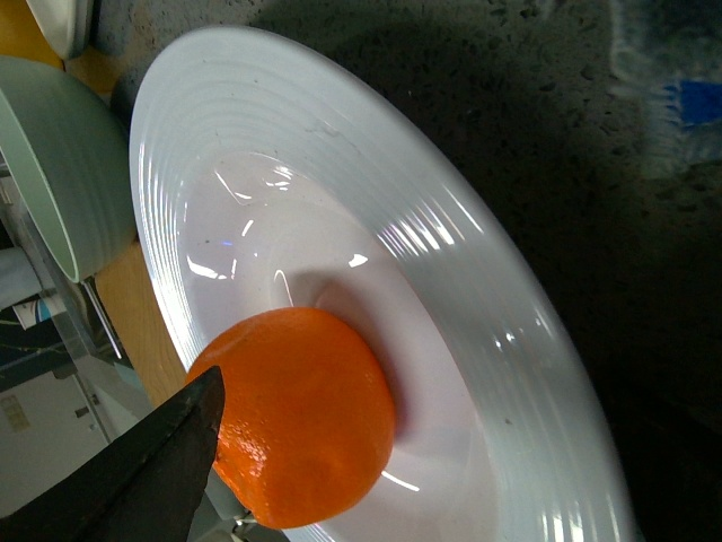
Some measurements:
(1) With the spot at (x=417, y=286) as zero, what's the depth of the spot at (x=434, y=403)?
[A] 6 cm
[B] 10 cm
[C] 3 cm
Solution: [A] 6 cm
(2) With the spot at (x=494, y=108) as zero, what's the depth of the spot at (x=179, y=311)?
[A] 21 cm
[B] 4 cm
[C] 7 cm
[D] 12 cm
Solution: [D] 12 cm
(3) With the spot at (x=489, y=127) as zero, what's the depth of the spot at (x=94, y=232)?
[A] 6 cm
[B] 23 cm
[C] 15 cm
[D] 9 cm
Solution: [C] 15 cm
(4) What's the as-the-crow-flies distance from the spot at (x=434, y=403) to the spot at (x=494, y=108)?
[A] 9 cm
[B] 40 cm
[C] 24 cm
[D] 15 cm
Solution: [A] 9 cm
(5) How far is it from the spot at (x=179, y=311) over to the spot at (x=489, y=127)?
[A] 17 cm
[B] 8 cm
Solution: [A] 17 cm
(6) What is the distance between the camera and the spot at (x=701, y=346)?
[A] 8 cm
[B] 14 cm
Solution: [A] 8 cm
